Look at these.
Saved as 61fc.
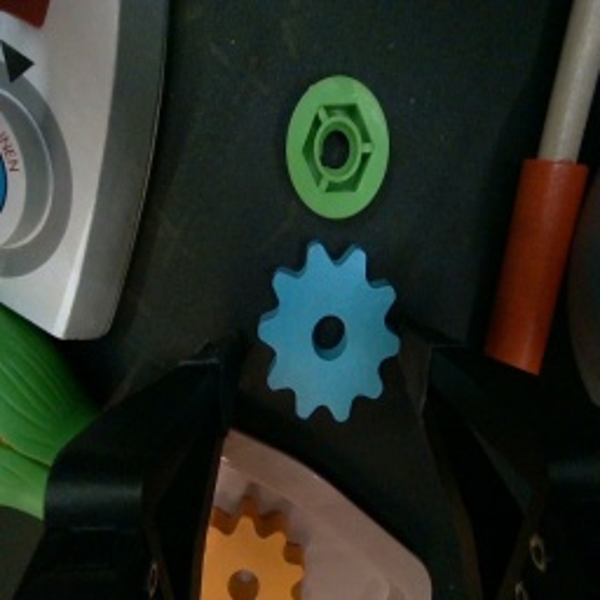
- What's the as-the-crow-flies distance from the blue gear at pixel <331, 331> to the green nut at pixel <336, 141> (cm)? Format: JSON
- {"answer_cm": 5.1}
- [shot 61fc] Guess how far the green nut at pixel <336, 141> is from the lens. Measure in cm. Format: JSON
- {"answer_cm": 12.4}
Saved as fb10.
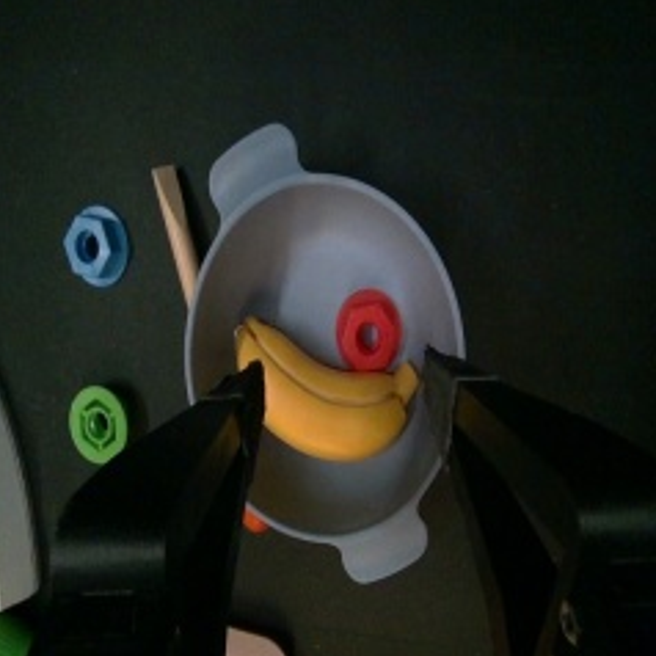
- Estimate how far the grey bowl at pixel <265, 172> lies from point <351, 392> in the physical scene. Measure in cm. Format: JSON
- {"answer_cm": 9.4}
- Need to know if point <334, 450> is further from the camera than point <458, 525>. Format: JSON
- {"answer": false}
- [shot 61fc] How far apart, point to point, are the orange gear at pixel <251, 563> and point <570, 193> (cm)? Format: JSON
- {"answer_cm": 15.3}
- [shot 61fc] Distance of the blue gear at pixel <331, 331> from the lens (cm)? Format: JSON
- {"answer_cm": 13.8}
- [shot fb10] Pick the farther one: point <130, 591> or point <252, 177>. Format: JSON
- {"answer": "point <252, 177>"}
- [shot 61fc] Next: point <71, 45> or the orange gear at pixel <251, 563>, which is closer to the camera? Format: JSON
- {"answer": "point <71, 45>"}
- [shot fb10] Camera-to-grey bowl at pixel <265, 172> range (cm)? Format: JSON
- {"answer_cm": 21.7}
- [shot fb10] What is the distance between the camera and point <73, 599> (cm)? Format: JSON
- {"answer_cm": 5.9}
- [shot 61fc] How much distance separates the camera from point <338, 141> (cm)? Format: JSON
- {"answer_cm": 12.4}
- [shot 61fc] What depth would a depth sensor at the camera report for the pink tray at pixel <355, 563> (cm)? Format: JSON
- {"answer_cm": 16.0}
